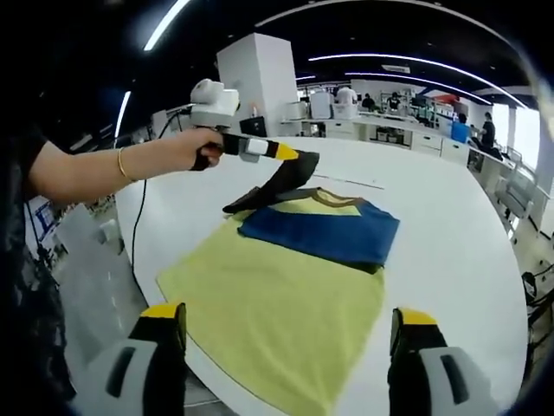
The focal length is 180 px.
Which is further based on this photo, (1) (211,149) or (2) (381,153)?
(2) (381,153)

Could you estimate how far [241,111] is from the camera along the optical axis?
8.563ft

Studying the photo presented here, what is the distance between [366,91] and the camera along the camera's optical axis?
4.72 meters

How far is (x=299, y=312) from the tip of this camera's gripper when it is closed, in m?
0.11

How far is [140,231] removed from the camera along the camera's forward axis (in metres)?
0.45

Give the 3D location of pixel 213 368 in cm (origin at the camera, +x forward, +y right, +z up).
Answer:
(16.2, -9.1, -18.2)

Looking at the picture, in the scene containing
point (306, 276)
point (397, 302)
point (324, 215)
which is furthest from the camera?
point (324, 215)

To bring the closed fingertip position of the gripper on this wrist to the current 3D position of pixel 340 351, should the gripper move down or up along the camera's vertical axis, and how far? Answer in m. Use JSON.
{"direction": "down", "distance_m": 0.094}

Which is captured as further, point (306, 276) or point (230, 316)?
point (306, 276)

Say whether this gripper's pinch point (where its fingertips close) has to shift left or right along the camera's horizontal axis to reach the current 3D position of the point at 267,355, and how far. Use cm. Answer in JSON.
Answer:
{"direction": "left", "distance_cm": 3.4}

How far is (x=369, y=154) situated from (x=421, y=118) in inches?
211.07

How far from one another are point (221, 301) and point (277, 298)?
87 mm

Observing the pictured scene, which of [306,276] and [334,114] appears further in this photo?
[334,114]

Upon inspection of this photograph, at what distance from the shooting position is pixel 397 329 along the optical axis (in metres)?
0.07

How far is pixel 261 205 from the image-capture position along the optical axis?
1.419ft

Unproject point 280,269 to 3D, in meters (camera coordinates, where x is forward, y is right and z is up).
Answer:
(0.289, -0.008, -0.073)

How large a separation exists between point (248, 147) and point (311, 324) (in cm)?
24.7

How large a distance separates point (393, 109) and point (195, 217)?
620.1 centimetres

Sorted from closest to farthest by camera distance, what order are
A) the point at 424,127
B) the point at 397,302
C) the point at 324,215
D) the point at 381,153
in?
the point at 397,302 → the point at 324,215 → the point at 381,153 → the point at 424,127

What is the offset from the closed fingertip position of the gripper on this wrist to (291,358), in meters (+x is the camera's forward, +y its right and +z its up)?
(0.044, -0.005, -0.102)

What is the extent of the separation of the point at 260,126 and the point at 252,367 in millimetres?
2864

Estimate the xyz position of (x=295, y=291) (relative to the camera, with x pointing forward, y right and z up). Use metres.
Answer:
(0.251, 0.014, -0.098)

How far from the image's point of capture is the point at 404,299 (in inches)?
8.08

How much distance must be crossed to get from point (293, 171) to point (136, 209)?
746 mm

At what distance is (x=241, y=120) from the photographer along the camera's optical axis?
2.70 m

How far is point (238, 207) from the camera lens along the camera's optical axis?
17.39 inches

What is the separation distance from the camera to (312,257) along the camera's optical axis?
0.30 m
